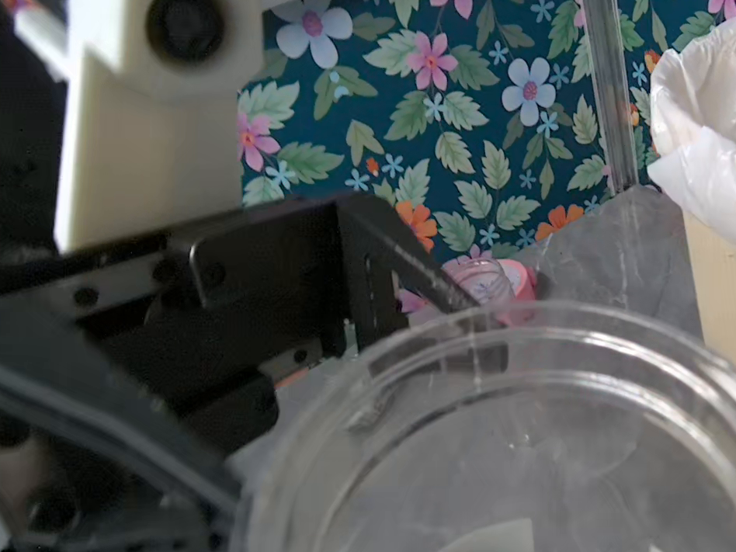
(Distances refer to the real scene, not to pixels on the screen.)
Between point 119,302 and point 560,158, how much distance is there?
755 millimetres

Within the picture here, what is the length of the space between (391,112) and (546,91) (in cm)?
23.4

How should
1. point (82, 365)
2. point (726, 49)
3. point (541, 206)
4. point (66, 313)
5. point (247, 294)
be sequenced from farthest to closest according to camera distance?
1. point (541, 206)
2. point (726, 49)
3. point (247, 294)
4. point (66, 313)
5. point (82, 365)

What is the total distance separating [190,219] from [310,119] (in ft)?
1.833

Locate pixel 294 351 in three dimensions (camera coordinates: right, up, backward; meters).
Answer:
(-0.021, -0.024, -0.186)

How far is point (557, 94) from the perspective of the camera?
0.757 m

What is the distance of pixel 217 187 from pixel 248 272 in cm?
2.6

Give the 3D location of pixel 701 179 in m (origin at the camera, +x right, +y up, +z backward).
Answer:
(0.124, 0.035, -0.174)

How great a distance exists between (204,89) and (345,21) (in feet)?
1.925

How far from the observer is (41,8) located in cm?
16.0

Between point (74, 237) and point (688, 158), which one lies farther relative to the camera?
point (688, 158)

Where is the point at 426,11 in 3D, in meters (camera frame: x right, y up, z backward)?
(0.082, 0.311, -0.692)

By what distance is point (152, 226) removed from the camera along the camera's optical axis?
0.174 metres

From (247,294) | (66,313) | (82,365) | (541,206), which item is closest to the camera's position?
(82,365)

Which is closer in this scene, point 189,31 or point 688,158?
point 189,31

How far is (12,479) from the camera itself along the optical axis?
136 millimetres

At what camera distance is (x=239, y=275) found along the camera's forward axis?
0.170 m

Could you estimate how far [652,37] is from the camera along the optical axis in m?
0.643

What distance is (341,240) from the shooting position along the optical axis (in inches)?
7.01

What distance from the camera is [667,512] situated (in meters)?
0.073

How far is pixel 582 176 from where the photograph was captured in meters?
0.811

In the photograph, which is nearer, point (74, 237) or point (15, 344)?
point (15, 344)

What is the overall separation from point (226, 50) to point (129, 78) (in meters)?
0.021
